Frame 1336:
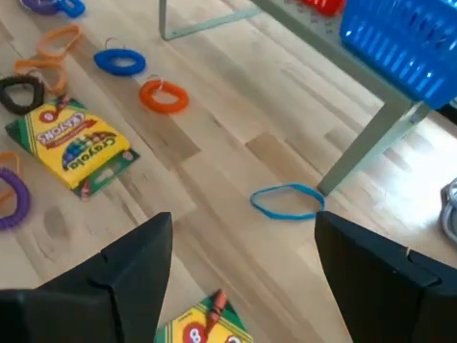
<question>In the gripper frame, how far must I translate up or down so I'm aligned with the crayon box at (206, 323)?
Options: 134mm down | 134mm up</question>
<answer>134mm down</answer>
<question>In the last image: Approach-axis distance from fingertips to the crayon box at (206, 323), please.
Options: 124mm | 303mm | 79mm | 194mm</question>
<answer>79mm</answer>
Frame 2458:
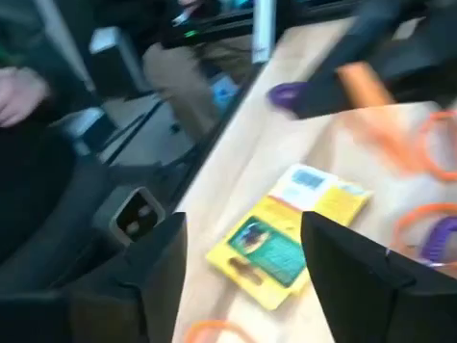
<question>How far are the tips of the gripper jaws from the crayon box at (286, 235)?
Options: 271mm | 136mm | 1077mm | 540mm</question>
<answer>136mm</answer>
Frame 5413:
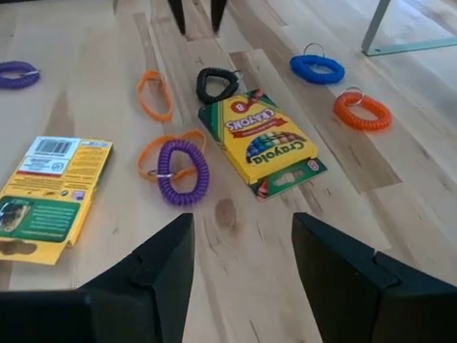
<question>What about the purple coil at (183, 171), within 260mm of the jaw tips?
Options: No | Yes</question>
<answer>Yes</answer>
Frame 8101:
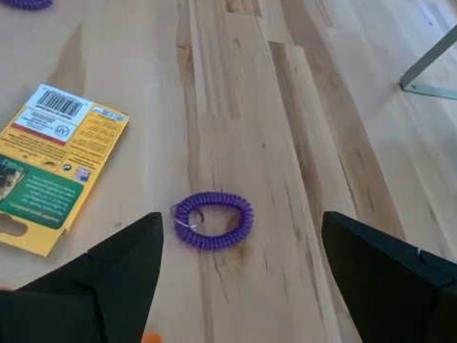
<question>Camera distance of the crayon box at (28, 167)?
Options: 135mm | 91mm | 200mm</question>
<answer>200mm</answer>
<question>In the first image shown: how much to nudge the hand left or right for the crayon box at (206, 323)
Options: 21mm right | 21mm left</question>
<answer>21mm left</answer>
